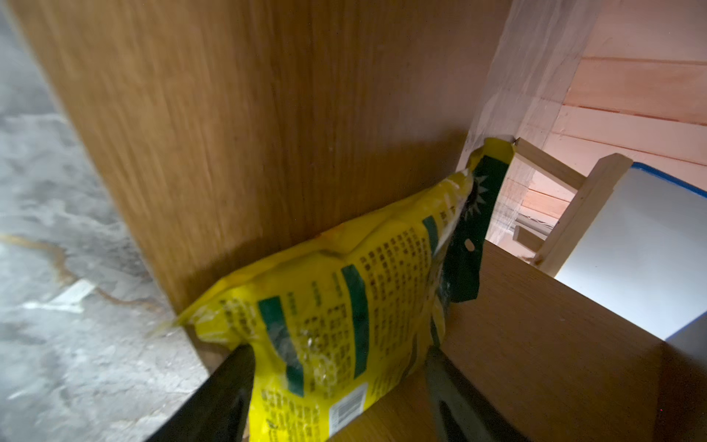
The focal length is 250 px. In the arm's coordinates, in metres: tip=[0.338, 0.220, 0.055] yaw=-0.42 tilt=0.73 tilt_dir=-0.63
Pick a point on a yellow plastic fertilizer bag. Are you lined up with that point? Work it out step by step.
Yellow plastic fertilizer bag: at (335, 307)
Going straight down, the gripper lands at: (342, 359)
Error right in the image: about -0.003 m
Error up in the image: about 0.031 m
Image right, in the arm's axes = (cos(yaw), sin(yaw)) = (cos(-0.42), sin(-0.42)) = (0.913, -0.408)
Image up, in the arm's axes = (-sin(yaw), cos(yaw)) = (0.408, 0.913)
Move = error right * image right + error up * image up = -0.003 * (0.913, -0.408) + 0.031 * (0.408, 0.913) = (0.010, 0.030) m
Target = tip + move = (0.338, 0.220) + (0.010, 0.030) = (0.348, 0.250) m
Distance to move = sqrt(0.010^2 + 0.030^2) = 0.032 m
Lined up (within 0.02 m)? 0.032 >= 0.02, so no
